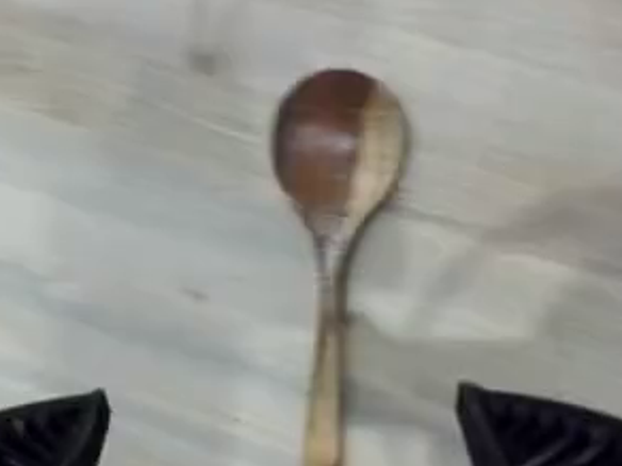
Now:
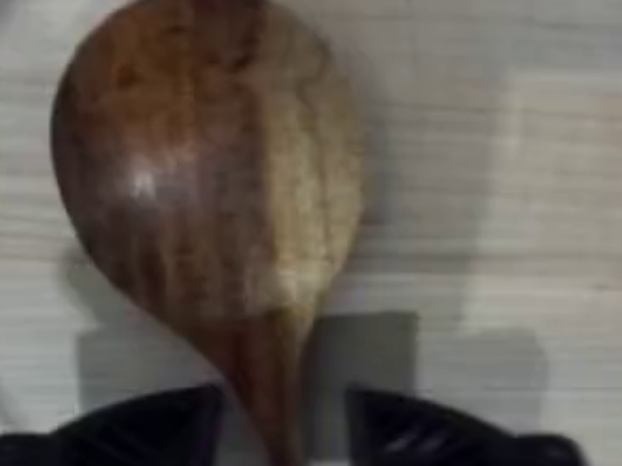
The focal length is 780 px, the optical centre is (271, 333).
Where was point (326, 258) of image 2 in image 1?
[369, 197]
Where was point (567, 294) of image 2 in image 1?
[484, 249]
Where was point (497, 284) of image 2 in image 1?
[450, 235]
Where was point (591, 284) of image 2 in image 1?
[497, 247]
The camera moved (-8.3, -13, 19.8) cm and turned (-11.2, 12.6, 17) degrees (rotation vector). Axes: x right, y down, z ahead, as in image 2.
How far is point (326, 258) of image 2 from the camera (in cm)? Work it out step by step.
In image 1: (369, 197)
Lens distortion: small
Corrected for the turn = (369, 197) rotated by (11.2, -12.6, -17) degrees = (129, 35)
Disparity in y = 35 - 258 = -223 px
Pixels from centre = 35 - 333 = -298 px
Depth = (focal length * move down - pixels from centre * move ahead) / disparity = (780 * (-13) - (-298) * 19.8) / (-223) = (-10140 - (-5900.4)) / (-223) = -4239.6 / (-223) = 19.0 cm
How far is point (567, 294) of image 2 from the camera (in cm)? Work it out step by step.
In image 1: (484, 249)
Lens distortion: small
Corrected for the turn = (484, 249) rotated by (11.2, -12.6, -17) degrees = (258, 61)
Disparity in x = 258 - 567 = -309 px
Pixels from centre = 258 - 271 = -13 px
Depth = (focal length * move right - pixels from centre * move ahead) / disparity = (780 * (-8.3) - (-13) * 19.8) / (-309) = (-6474 - (-257.4)) / (-309) = -6216.6 / (-309) = 20.1 cm
